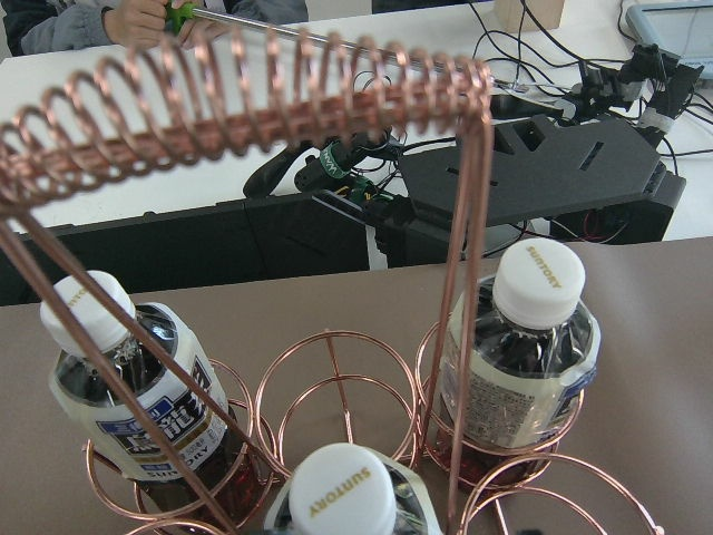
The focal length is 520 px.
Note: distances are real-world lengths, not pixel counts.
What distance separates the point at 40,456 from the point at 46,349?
0.099m

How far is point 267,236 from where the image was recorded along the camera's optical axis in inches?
19.66

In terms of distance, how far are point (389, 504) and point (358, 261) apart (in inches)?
15.63

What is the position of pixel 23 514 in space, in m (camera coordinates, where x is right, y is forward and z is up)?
(-0.232, 0.358, -0.170)

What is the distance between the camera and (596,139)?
52.0 cm

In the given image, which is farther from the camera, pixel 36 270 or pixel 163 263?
pixel 163 263

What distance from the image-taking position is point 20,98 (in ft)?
2.953

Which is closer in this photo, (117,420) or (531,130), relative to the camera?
(117,420)

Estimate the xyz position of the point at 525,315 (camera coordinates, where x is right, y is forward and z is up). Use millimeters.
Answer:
(62, 193, -17)

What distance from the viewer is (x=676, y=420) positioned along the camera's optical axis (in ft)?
1.188

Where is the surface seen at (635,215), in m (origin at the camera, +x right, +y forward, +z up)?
(0.267, 0.496, 0.052)

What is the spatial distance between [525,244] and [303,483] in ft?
0.385

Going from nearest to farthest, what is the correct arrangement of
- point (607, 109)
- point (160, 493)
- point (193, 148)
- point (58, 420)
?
point (193, 148) < point (160, 493) < point (58, 420) < point (607, 109)

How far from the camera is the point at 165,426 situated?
23.0 cm

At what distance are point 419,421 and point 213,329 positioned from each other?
22.1cm

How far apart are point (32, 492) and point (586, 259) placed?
470 mm

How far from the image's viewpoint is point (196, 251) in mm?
503

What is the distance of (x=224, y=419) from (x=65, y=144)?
15.3 cm

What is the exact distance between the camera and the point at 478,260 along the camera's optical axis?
0.382 ft

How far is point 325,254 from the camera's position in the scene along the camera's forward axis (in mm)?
527

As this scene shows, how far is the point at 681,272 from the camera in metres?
0.438

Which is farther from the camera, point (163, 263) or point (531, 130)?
point (531, 130)

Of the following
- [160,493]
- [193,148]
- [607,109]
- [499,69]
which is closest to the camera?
[193,148]
